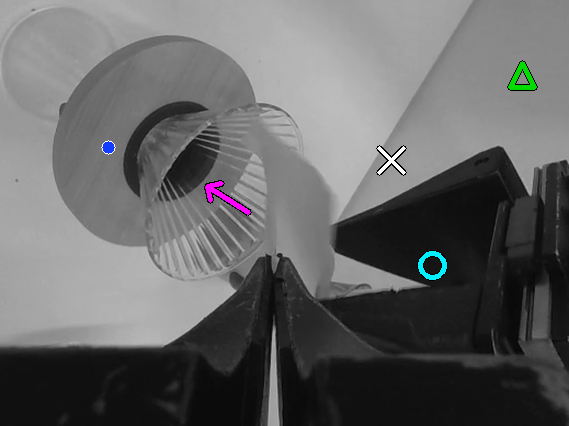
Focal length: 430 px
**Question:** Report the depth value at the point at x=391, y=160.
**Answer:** about 28.8 inches

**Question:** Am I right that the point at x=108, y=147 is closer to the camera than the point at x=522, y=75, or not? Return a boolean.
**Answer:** true

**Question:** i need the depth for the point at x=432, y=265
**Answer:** about 7.3 inches

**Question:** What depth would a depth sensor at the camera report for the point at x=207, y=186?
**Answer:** about 10.4 inches

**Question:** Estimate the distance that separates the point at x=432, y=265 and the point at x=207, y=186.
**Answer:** about 5.6 inches

